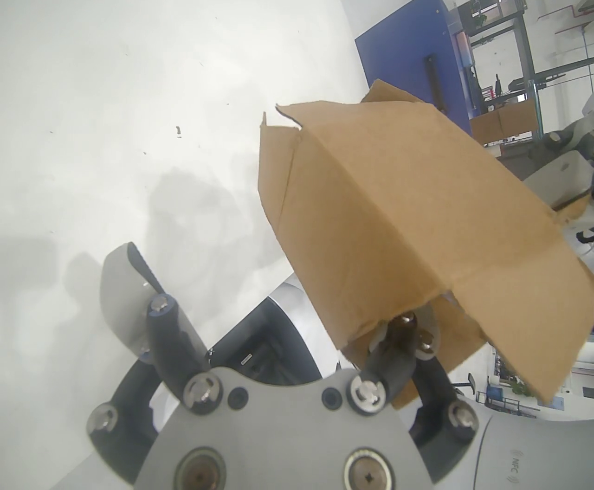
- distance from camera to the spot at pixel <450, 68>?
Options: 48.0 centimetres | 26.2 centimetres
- 48.0 centimetres
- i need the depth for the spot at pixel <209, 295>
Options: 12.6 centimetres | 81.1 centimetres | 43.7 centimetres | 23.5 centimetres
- 23.5 centimetres
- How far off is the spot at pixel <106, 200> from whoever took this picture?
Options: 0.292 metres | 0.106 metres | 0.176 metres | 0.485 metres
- 0.176 metres
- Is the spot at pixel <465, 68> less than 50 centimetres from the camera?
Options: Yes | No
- No
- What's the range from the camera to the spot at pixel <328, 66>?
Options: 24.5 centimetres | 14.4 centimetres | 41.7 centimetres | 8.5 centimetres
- 41.7 centimetres
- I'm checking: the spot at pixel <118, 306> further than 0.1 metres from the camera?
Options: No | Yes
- No
